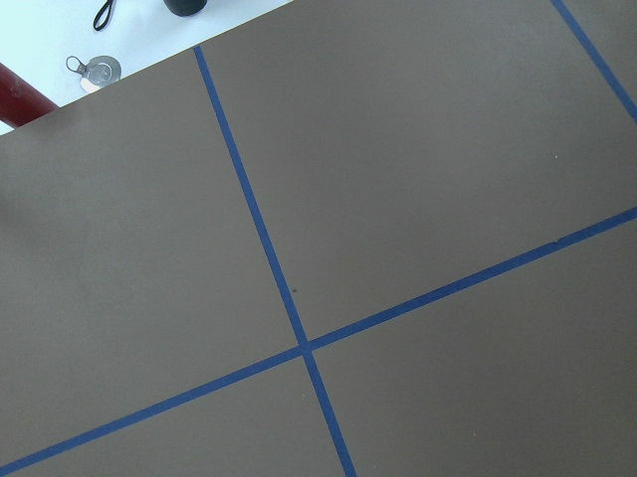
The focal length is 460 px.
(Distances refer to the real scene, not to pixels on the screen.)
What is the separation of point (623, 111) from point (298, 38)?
0.37 metres

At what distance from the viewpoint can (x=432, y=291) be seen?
0.46m

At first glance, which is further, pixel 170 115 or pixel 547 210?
pixel 170 115

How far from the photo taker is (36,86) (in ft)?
2.45

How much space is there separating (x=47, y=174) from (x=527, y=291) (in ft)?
1.88

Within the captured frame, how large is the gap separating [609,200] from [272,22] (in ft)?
1.42

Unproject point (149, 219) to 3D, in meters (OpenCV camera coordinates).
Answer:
(-0.197, -0.025, 0.538)

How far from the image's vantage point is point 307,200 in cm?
51.1

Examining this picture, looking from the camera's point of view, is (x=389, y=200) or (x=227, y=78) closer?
(x=389, y=200)

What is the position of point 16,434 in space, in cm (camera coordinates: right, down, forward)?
(-33.0, 21.3, 50.1)

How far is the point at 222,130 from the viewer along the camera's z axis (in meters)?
0.55

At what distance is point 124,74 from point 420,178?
51.1 cm

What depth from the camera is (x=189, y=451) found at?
0.47 metres

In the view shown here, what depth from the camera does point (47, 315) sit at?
0.53m

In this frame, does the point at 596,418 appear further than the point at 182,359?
No

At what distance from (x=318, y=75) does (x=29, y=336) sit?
45.1 centimetres

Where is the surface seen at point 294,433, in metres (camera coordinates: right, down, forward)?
(-0.024, 0.190, 0.453)

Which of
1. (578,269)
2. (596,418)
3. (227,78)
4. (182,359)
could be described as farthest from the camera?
(227,78)

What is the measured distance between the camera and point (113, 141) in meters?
0.57

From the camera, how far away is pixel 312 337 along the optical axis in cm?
47.3

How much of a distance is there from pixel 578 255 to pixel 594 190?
2.77 inches

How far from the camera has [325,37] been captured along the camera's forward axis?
558 mm

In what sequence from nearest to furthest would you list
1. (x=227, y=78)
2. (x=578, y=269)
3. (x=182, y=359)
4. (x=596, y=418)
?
1. (x=596, y=418)
2. (x=578, y=269)
3. (x=182, y=359)
4. (x=227, y=78)
